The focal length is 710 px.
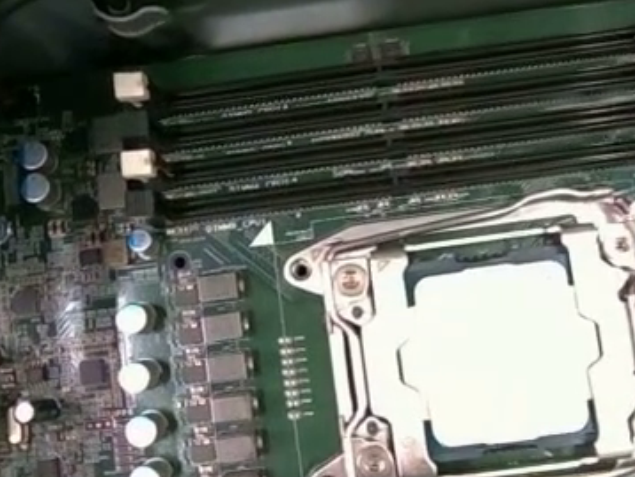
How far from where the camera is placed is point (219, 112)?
193 millimetres

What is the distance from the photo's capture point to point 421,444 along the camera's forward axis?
0.565ft

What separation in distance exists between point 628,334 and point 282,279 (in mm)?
89

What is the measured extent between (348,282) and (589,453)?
73mm

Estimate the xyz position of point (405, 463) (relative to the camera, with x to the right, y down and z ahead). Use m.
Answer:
(0.022, 0.056, 0.173)

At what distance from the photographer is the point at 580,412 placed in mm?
170

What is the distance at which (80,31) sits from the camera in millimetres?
180

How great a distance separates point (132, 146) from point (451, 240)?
0.278 ft

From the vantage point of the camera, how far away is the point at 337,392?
178 mm

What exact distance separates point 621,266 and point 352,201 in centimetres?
7.1

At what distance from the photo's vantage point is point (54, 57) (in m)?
0.19

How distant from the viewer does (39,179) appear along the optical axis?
185 mm

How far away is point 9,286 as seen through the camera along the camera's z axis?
7.51 inches

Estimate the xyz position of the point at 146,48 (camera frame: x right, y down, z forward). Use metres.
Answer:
(-0.046, -0.052, 0.193)

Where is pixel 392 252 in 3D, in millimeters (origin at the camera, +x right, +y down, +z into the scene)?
(19, 4, 181)

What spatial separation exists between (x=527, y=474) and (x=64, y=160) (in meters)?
0.15

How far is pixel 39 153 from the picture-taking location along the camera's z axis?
0.615ft

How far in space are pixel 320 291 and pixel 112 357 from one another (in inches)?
2.28
